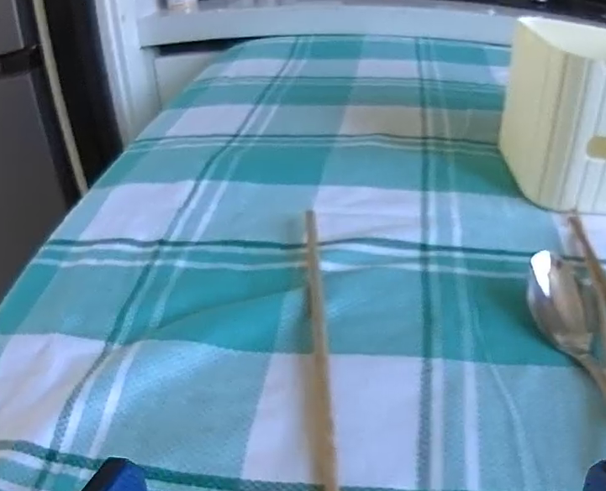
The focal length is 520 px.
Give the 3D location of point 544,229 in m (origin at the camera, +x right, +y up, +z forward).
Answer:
(0.170, 0.015, 0.341)

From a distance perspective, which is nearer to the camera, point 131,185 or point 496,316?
point 496,316

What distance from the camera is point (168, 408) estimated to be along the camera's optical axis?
0.789 ft

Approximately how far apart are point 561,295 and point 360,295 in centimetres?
11.4

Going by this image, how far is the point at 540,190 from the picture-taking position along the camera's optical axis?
35.6cm

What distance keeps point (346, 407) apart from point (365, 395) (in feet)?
0.04

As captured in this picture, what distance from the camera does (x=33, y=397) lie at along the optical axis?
0.817 ft

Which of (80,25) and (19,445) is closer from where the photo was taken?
(19,445)

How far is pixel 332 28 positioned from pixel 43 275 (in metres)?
0.58

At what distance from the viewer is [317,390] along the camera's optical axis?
0.24 meters

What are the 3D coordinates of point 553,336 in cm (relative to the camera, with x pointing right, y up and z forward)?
(13.4, -4.7, 25.2)

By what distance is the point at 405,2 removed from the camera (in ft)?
2.42

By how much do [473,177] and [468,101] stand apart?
0.579ft

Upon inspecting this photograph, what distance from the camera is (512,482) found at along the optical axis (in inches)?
7.60

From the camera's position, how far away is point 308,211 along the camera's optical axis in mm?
362

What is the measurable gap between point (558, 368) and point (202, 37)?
2.428ft

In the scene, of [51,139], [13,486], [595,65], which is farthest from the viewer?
[51,139]

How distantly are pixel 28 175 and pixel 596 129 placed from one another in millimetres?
960

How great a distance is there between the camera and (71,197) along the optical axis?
94.3cm

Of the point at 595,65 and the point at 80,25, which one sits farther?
the point at 80,25

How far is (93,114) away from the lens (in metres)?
0.82

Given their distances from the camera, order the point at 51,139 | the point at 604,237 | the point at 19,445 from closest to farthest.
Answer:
the point at 19,445 → the point at 604,237 → the point at 51,139

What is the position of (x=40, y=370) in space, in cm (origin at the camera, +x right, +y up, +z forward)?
(-15.2, -6.6, 26.5)
